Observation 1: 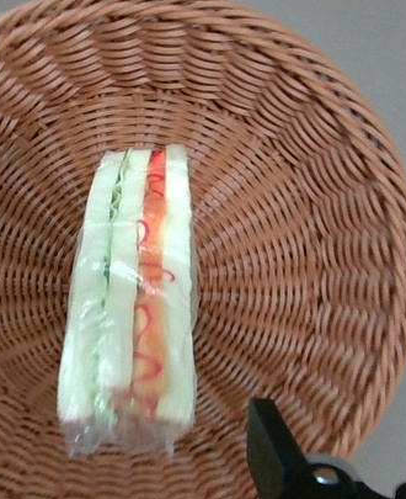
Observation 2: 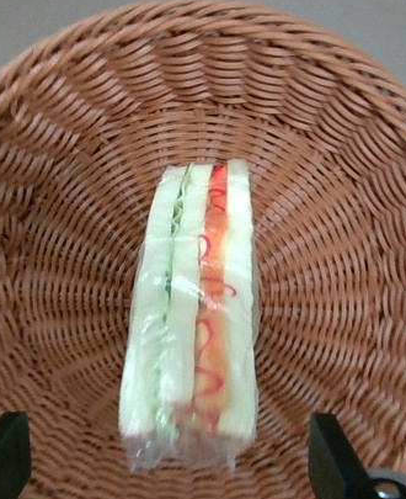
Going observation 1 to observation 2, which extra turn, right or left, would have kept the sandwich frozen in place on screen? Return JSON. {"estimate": "right"}
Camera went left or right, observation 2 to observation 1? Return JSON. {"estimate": "right"}
